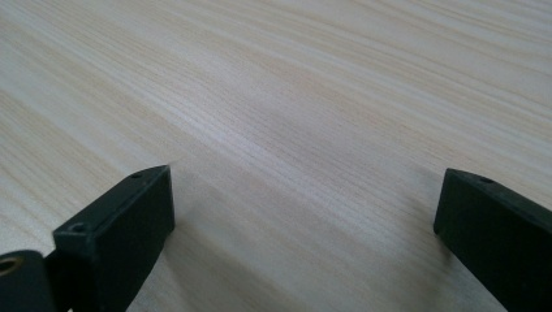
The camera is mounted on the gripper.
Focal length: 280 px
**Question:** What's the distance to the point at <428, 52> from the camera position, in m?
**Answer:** about 0.138 m

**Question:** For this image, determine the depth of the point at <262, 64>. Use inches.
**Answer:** about 5.3 in

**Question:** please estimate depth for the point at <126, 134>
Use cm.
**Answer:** about 11.6 cm

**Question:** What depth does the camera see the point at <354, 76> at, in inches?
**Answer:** about 5.1 in

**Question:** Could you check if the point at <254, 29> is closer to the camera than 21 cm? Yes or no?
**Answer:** yes

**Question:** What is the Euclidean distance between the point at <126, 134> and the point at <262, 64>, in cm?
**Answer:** about 6.7 cm

